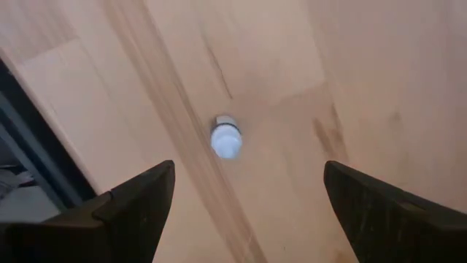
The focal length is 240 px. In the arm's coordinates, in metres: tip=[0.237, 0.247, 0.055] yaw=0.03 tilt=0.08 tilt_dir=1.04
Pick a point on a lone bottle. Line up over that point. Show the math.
Lone bottle: at (226, 137)
Going straight down, the gripper lands at: (244, 131)
Offset right in the picture ≈ -0.014 m
Offset up in the picture ≈ 0.002 m
Picture right, in the arm's axes = (cos(yaw), sin(yaw)) = (cos(0.03), sin(0.03)) = (1.000, 0.030)
Picture up, in the arm's axes = (-sin(yaw), cos(yaw)) = (-0.030, 1.000)
Move = offset right × picture right + offset up × picture up = -0.014 × (1.000, 0.030) + 0.002 × (-0.030, 1.000) = (-0.014, 0.002) m
Target = tip + move = (0.237, 0.247) + (-0.014, 0.002) = (0.223, 0.249) m
Distance to move = √((-0.014)² + 0.002²) = 0.014 m
Lined up to begin with (within 0.02 m)? 0.014 < 0.02, so yes
